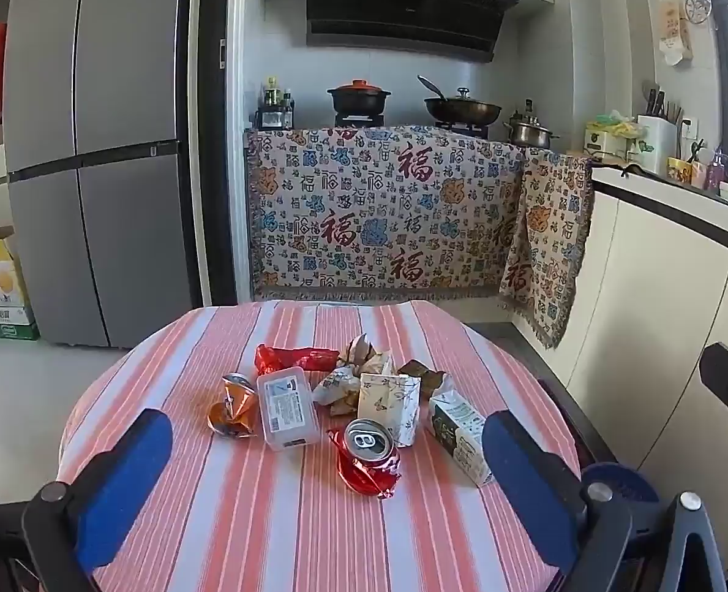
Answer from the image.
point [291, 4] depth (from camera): 53 in
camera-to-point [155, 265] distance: 46 in
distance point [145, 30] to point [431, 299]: 55 in
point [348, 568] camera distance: 10 in
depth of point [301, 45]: 57 in
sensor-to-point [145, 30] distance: 33 in
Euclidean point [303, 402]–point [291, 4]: 70 in
